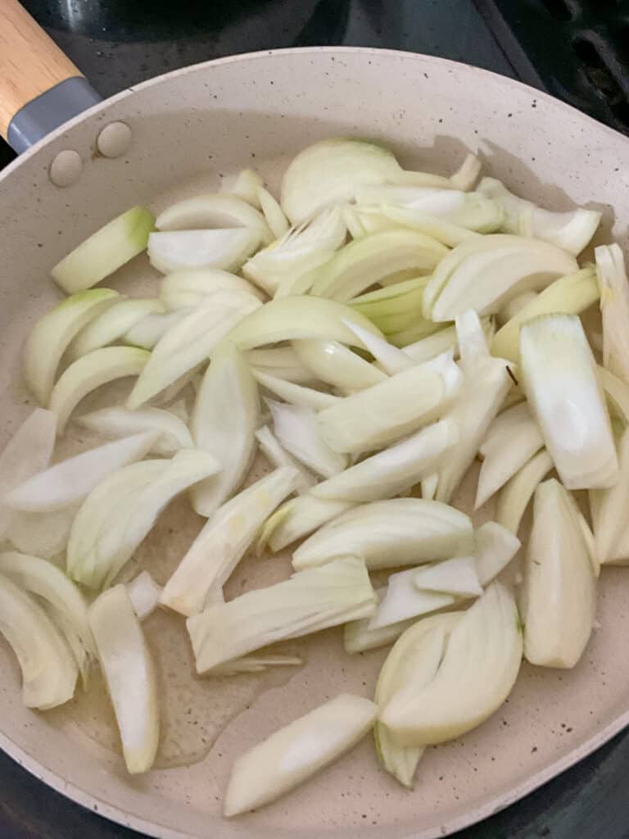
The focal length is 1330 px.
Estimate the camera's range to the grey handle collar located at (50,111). About 49.9 cm
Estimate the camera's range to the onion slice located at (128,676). About 44.8 cm
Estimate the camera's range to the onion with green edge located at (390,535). About 45.8 cm
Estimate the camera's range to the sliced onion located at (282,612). About 44.8 cm
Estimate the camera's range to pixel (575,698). About 45.6 cm
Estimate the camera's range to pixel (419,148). About 53.8 cm
